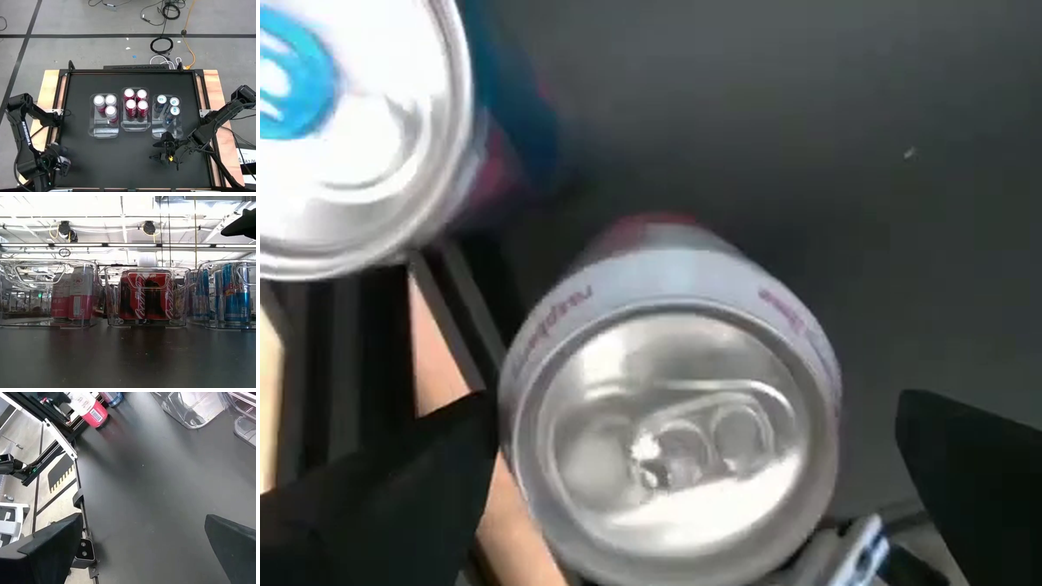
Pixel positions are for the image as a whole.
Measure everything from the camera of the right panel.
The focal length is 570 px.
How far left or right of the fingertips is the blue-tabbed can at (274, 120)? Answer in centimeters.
5.7cm left
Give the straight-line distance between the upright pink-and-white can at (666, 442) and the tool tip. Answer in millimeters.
19mm
